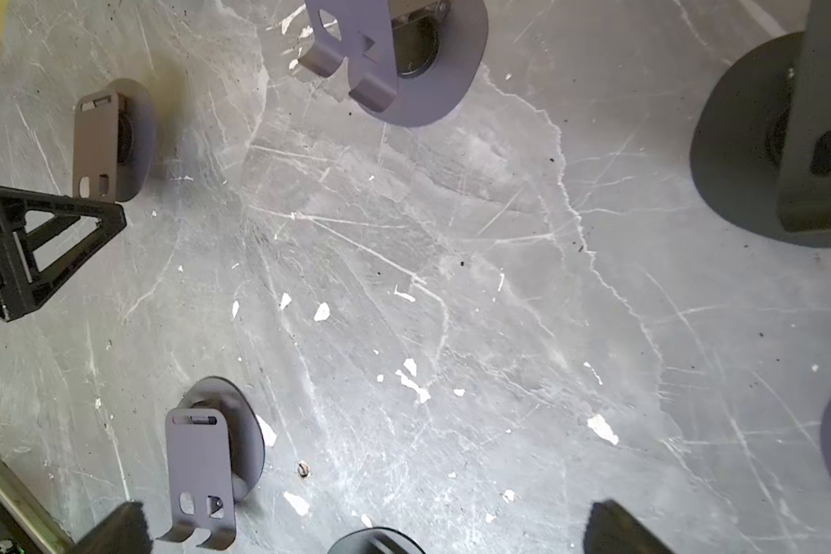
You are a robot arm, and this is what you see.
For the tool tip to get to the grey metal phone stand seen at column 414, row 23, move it 0.028 m right, 0.090 m up and 0.214 m forward.
